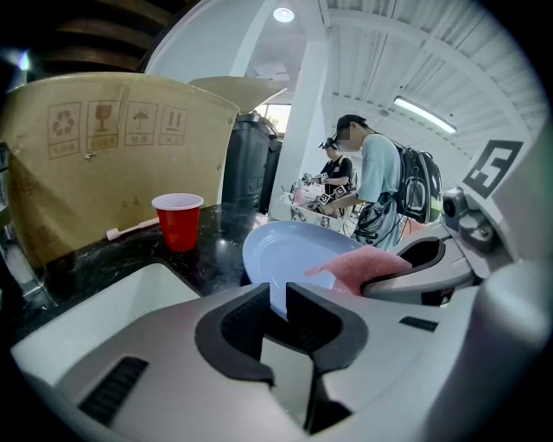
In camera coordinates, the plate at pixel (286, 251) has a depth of 24.4 cm.
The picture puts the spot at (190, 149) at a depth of 22.5 cm.
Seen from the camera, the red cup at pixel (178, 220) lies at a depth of 15.0 cm.
